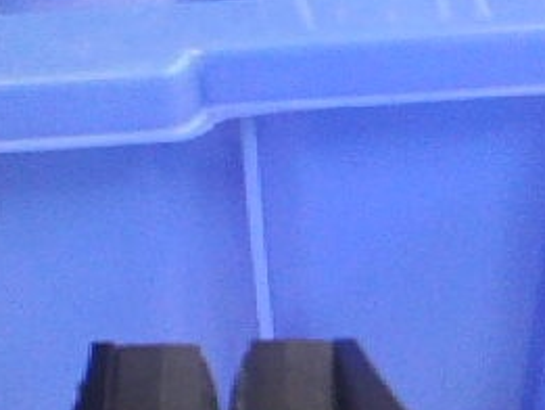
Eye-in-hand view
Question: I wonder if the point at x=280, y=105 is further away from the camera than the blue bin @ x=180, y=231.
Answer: Nope

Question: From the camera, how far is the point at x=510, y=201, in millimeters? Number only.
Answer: 214

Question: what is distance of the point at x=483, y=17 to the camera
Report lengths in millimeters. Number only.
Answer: 175

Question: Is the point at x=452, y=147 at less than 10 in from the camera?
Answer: Yep

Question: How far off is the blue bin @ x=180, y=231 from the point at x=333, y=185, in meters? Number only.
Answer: 0.03

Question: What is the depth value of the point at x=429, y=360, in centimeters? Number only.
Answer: 25

